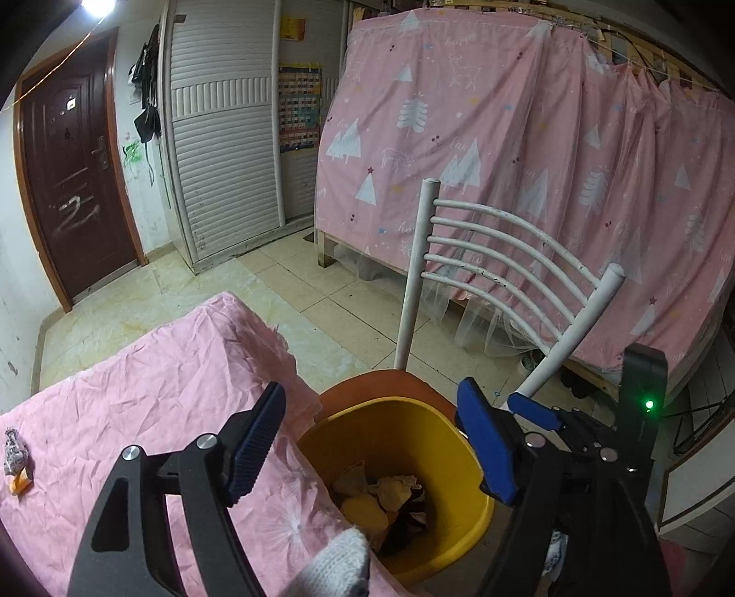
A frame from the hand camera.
point (323, 142) vs point (407, 293) nearer camera:
point (407, 293)
point (417, 264) vs point (412, 177) nearer camera:
point (417, 264)
point (206, 334) vs point (445, 431) nearer camera:
point (206, 334)
